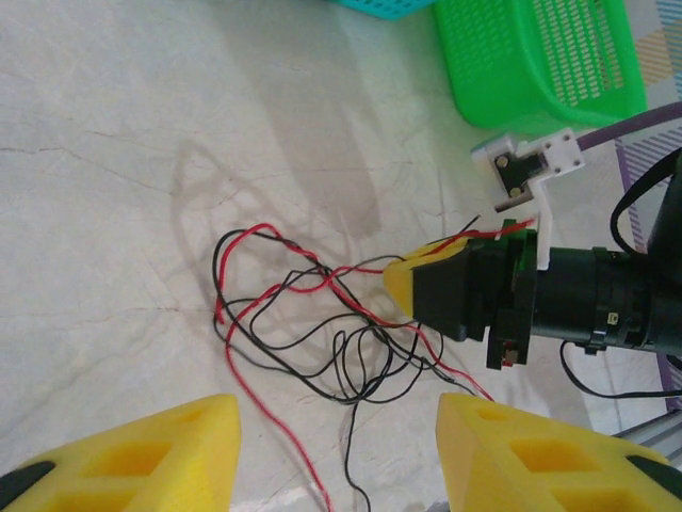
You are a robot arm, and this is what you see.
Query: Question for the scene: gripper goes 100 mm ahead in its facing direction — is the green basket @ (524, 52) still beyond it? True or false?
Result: true
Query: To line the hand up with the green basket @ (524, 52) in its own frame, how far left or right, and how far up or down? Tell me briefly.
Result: Go 5.9 in right and 2.9 in up.
